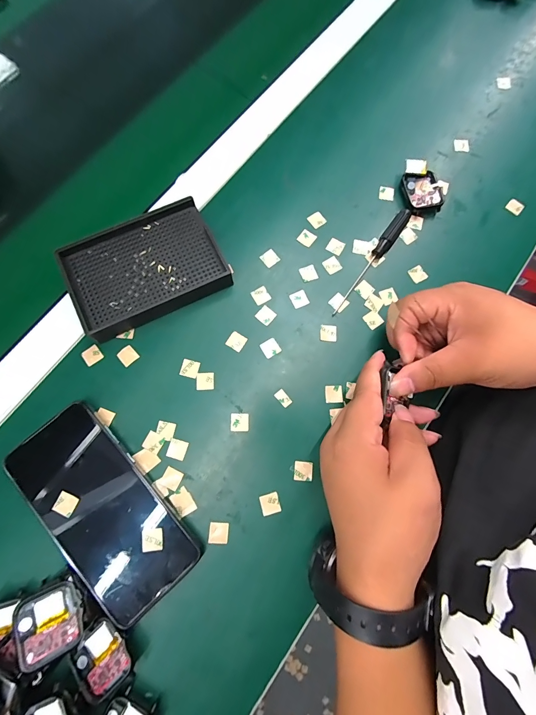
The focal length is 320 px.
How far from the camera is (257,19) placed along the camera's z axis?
413 millimetres

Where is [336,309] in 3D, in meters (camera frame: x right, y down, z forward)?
(0.066, -0.047, 0.309)

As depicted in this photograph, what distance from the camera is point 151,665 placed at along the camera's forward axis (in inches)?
9.56

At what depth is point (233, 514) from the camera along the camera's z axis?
10.53 inches

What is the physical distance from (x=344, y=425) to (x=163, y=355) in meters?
0.173

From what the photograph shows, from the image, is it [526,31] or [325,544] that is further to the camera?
[526,31]

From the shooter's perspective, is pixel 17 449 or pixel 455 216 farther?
pixel 455 216

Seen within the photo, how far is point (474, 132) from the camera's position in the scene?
360mm

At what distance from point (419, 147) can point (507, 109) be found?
12.0 cm

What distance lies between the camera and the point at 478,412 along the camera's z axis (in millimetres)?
266

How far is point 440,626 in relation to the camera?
19.2 centimetres

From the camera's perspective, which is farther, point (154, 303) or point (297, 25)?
point (297, 25)

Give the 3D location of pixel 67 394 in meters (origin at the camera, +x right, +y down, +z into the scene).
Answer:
(-0.175, 0.032, 0.281)

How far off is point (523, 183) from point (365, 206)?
0.176m

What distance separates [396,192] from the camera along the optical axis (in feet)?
1.114

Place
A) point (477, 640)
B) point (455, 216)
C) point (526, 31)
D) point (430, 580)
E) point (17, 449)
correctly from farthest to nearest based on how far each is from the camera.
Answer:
point (526, 31)
point (455, 216)
point (17, 449)
point (430, 580)
point (477, 640)

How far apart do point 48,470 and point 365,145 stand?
435 mm

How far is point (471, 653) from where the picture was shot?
0.166 m

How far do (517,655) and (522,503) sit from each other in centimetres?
9.1

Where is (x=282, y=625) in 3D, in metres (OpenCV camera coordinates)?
(0.011, 0.209, 0.251)

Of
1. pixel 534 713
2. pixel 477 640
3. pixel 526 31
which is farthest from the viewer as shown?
pixel 526 31

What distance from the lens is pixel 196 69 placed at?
378mm
